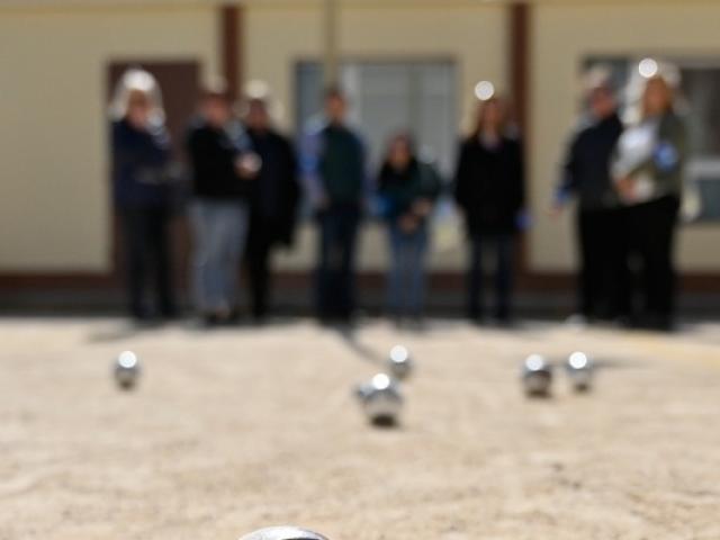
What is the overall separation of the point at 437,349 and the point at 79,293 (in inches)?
269

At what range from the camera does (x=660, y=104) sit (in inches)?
482

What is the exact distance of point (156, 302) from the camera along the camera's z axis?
1445 centimetres

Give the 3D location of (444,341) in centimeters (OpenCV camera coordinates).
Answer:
(59, 49, 1167)

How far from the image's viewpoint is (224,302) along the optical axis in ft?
44.1

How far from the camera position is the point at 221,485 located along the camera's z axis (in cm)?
553

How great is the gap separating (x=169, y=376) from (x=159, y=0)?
8153 millimetres

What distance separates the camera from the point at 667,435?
6.61 m

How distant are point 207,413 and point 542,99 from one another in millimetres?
9596

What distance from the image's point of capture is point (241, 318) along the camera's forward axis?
1419 centimetres

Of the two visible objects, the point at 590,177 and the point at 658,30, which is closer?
the point at 590,177

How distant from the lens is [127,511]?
5055mm

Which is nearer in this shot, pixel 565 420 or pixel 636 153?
pixel 565 420

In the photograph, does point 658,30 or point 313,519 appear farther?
point 658,30

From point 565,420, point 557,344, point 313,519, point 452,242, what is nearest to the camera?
point 313,519

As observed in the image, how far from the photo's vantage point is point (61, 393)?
27.5 feet

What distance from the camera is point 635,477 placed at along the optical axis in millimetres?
5559

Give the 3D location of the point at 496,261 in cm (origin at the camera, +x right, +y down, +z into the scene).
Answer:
(110, -7, 1357)

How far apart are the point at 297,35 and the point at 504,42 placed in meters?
2.04

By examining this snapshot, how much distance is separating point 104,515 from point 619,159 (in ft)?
27.6

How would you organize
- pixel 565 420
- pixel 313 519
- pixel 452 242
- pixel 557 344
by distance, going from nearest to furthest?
pixel 313 519 → pixel 565 420 → pixel 557 344 → pixel 452 242

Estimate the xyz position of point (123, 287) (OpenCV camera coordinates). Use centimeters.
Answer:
(-239, 18, 1703)

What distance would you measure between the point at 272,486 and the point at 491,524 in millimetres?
997
